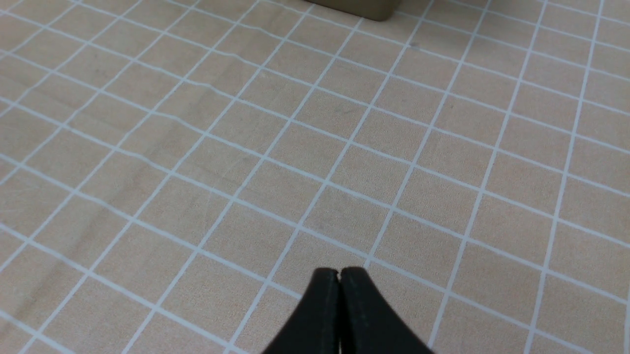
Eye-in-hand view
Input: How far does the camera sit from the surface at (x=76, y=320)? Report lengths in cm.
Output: It's 24.4 cm away.
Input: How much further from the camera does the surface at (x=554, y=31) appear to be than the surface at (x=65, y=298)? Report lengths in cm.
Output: About 14.1 cm.
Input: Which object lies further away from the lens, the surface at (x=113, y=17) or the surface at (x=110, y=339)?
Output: It would be the surface at (x=113, y=17).
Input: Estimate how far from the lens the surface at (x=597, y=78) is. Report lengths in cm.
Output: 36.0 cm.
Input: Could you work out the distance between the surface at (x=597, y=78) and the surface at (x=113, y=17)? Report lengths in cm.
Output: It comes to 40.9 cm.
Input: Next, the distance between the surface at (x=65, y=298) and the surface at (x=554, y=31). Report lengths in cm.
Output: I get 42.3 cm.
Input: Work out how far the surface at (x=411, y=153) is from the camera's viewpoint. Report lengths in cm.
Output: About 31.3 cm.
